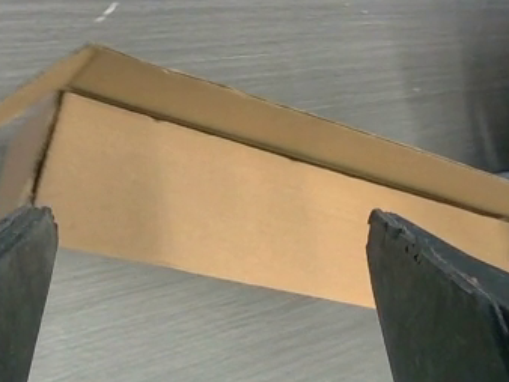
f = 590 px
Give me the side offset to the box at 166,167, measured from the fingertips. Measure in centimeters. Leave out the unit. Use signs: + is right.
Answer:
-2.0
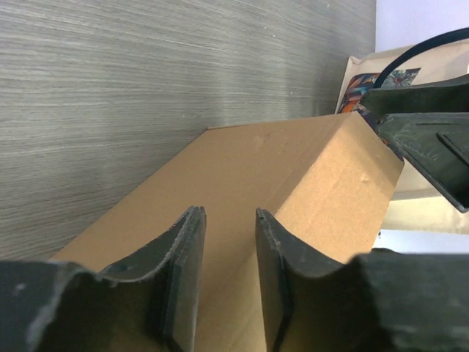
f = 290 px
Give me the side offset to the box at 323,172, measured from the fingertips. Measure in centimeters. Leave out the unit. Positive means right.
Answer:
6.0
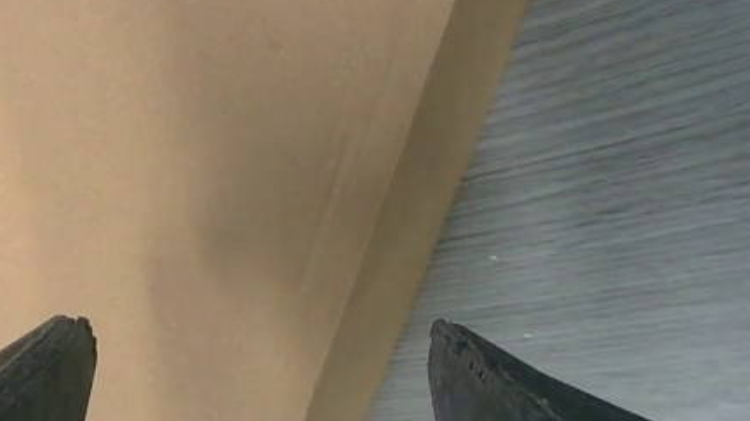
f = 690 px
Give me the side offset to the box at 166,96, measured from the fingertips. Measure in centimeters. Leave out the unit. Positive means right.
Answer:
-2.3
